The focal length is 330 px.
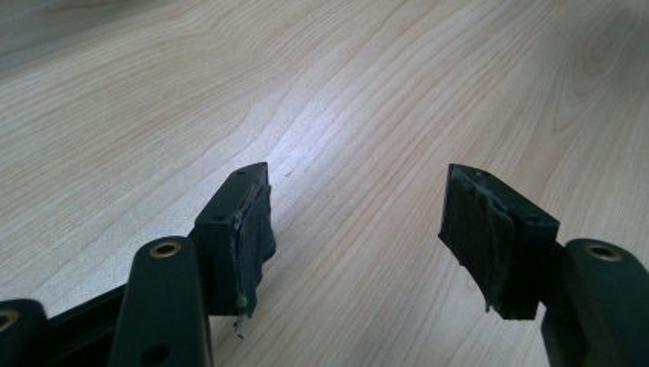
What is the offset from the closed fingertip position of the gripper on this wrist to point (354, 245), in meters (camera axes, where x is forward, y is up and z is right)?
(0.029, -0.020, 0.003)

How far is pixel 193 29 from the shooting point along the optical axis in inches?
6.49

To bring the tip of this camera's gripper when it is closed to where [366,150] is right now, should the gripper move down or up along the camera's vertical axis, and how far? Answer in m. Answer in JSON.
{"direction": "up", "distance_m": 0.022}

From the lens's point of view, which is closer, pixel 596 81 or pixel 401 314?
pixel 401 314

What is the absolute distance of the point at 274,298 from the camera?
4.93 inches

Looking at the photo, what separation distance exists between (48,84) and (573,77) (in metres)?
0.310

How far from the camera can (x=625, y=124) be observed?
228mm

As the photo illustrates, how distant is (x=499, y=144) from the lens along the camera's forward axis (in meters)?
0.188

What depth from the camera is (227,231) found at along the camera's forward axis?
6.9 centimetres

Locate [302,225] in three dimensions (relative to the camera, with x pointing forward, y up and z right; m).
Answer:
(0.139, -0.018, -0.009)

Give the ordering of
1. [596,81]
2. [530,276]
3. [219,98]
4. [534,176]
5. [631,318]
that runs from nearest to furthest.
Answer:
[631,318], [530,276], [219,98], [534,176], [596,81]

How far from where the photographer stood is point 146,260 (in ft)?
0.210

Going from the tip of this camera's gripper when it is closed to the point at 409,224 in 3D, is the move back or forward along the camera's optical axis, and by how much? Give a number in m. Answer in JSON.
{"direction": "forward", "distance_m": 0.040}

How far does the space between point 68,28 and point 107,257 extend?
0.108m

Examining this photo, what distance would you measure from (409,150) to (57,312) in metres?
0.156

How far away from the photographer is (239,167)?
0.142 m

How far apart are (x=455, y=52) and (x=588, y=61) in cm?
12.2

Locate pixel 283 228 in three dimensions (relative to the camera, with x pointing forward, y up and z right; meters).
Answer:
(0.137, -0.019, -0.016)

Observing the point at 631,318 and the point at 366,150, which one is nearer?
the point at 631,318

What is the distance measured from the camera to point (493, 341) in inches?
5.54

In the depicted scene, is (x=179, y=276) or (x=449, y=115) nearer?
(x=179, y=276)

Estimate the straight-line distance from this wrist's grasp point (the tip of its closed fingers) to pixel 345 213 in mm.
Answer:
35

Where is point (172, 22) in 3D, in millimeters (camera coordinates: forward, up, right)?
(163, 80, -75)

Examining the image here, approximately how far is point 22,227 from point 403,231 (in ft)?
0.476

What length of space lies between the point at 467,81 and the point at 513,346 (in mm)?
146

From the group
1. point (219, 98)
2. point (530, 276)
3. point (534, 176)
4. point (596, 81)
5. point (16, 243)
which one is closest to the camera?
point (530, 276)

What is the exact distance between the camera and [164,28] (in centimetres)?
16.1
